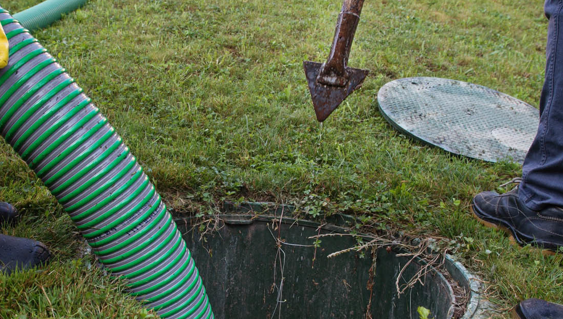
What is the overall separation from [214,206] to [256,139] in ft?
1.85

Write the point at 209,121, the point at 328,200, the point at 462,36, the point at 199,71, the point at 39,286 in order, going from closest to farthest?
the point at 39,286 → the point at 328,200 → the point at 209,121 → the point at 199,71 → the point at 462,36

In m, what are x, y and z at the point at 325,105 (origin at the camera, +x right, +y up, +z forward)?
(0.17, 0.22, 2.12)

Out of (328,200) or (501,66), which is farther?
(501,66)

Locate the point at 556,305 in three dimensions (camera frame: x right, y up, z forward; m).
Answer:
(0.74, -0.40, 1.42)

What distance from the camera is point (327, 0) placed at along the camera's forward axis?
17.9 ft

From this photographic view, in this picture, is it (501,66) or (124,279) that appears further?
(501,66)

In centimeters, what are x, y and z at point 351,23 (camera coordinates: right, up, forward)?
(26, 51, 197)

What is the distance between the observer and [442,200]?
90.2 inches

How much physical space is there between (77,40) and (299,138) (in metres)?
2.04

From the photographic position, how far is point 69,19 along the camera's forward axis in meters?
4.19

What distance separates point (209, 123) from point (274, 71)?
3.29 feet

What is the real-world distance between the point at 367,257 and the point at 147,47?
2356mm

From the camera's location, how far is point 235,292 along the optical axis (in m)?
2.46

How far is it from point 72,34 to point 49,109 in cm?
287

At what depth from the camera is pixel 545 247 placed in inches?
74.9

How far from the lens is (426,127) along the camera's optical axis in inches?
116

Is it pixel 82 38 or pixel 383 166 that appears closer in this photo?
pixel 383 166

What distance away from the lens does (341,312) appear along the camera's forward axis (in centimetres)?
243

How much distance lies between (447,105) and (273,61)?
122 cm

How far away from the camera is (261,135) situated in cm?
267

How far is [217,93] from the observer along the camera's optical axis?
3101mm

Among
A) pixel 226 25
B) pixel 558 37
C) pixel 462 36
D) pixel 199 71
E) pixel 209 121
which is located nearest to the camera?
pixel 558 37
